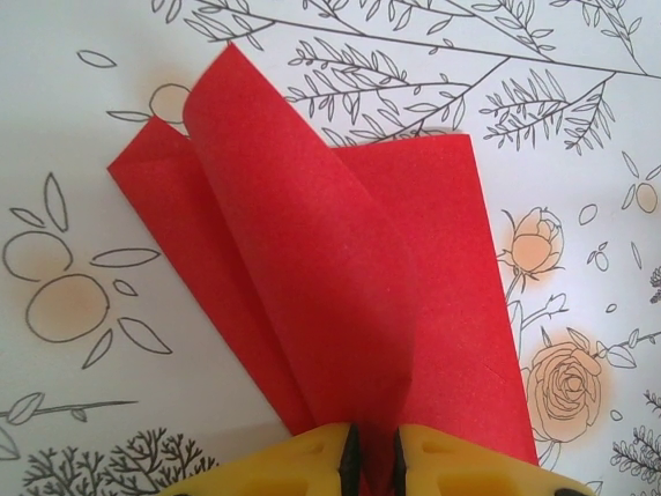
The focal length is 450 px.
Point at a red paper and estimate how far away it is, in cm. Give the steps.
Position in the image: (339, 265)
Edge pixels: (218, 58), (494, 448)
Span in pixels = sqrt((494 - 218)^2 + (448 - 58)^2) = 478 px
Real span: about 10.3 cm
Depth = focal length * real span / span in pixels = 450 * 10.3 / 478 = 9.7 cm
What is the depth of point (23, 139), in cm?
7.7
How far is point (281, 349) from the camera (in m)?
0.088
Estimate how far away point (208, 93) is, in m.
0.084
